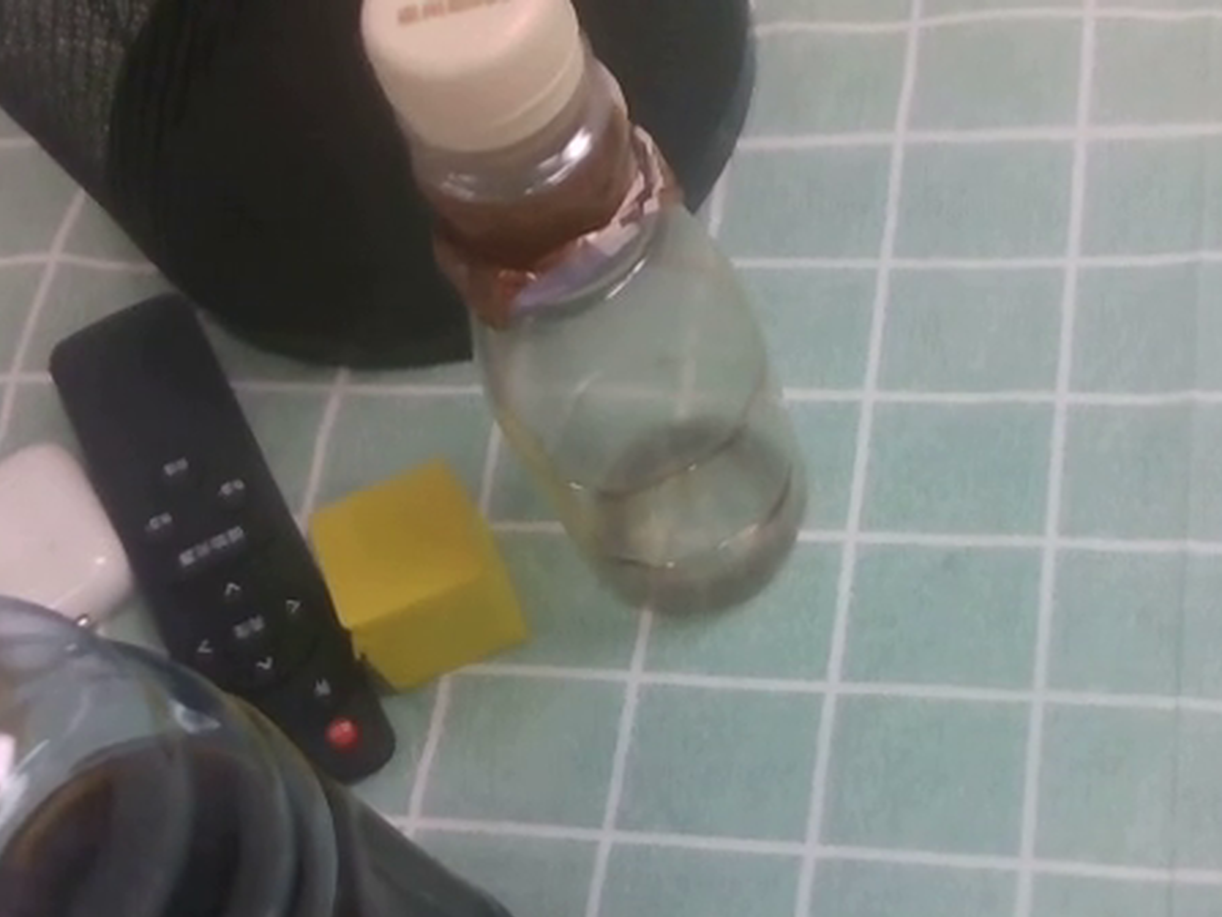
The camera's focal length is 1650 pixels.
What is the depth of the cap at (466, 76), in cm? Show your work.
Physical size ≈ 3.2 cm
Edge pixels: (377, 76), (582, 76)
Size in the image = 582 - 377 = 205 px
Depth = focal length · physical size / size in the image = 1650 · 3.2 / 205 = 25.8 cm
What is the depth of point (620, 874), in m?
0.385
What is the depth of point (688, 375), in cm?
32.9
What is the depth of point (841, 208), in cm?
45.1
